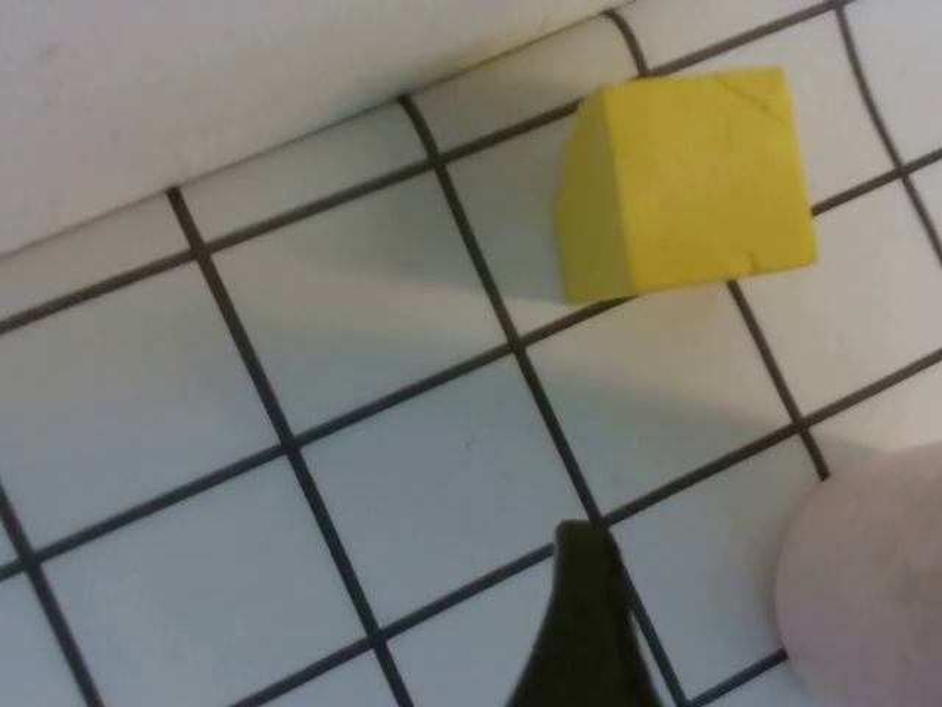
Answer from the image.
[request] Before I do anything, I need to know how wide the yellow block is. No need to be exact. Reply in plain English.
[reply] Edge to edge, the yellow block spans 6 cm.
